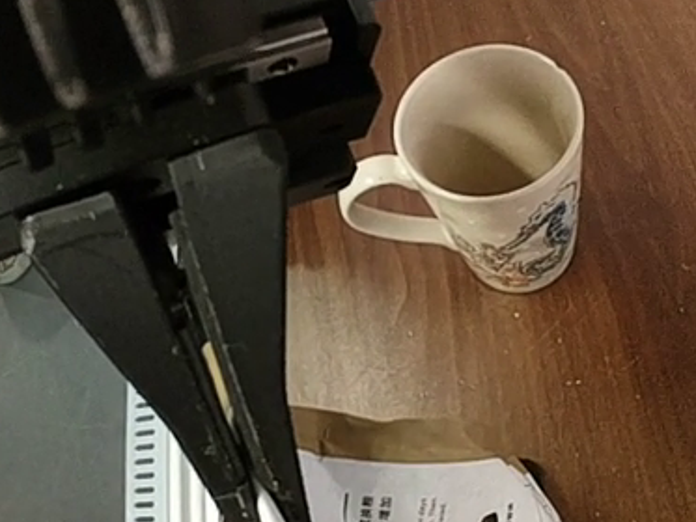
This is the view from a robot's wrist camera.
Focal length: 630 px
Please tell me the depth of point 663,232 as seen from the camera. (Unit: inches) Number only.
14.8
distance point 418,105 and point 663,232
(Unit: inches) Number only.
7.4
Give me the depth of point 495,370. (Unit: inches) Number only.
15.0
